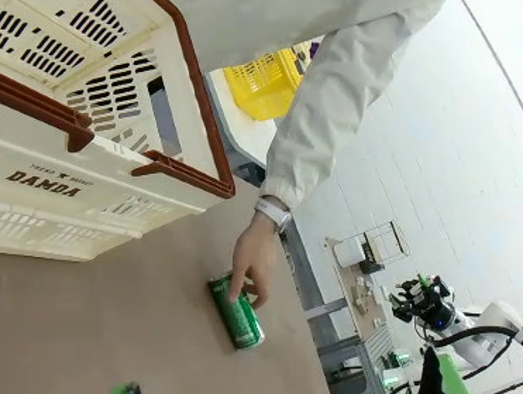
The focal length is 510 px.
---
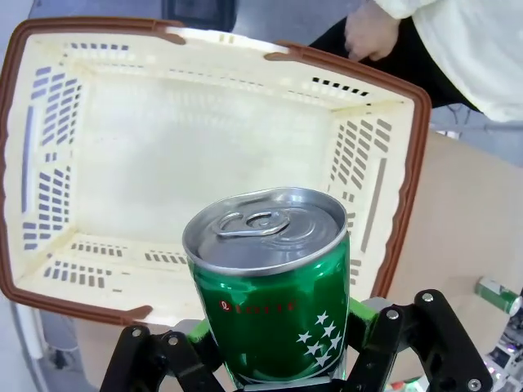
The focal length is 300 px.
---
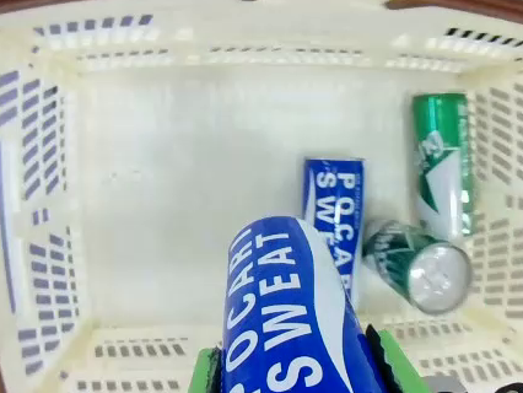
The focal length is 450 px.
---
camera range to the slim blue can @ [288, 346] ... 11.4 cm
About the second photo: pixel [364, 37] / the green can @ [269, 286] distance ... 48.2 cm
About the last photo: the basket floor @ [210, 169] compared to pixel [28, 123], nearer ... Pixel [28, 123]
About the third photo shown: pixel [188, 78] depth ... 38.2 cm
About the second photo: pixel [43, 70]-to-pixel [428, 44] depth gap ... 16.3 cm
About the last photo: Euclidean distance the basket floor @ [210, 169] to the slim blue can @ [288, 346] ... 28.9 cm
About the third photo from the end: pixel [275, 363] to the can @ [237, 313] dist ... 21.3 cm
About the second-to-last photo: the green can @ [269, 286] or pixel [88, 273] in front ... The green can @ [269, 286]
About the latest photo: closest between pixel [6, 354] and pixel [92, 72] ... Pixel [6, 354]
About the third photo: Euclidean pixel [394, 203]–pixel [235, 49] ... 20.2 cm
